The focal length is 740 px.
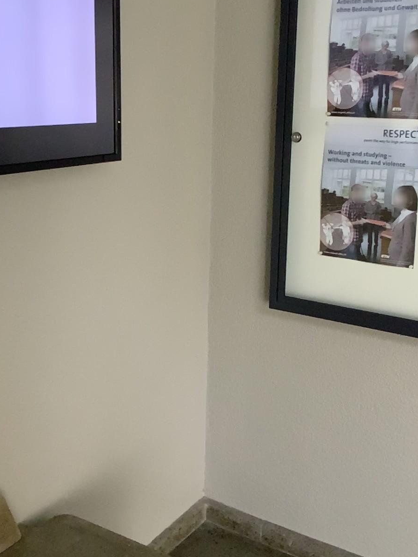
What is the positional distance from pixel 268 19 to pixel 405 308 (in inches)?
38.4

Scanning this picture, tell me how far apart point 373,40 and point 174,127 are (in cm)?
65

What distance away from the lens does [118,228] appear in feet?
7.03

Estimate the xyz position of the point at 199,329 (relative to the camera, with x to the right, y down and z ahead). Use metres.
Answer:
(-0.03, 0.18, 2.62)

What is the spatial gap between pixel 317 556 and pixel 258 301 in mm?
869

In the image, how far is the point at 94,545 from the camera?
6.12 ft

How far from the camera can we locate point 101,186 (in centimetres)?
205

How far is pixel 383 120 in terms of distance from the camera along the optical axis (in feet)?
7.00

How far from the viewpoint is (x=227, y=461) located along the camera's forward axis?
273 cm

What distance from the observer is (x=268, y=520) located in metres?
2.66

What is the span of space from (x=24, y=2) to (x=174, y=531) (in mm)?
1879

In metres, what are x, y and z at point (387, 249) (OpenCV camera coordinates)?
(0.53, -0.09, 2.22)

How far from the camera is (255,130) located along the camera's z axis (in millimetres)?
2365

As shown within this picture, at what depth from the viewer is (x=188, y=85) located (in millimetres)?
2327

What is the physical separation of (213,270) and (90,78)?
96 cm

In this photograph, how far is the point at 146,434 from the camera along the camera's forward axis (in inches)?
96.1

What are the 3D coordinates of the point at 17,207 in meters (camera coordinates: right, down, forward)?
(-0.46, -0.17, 1.79)
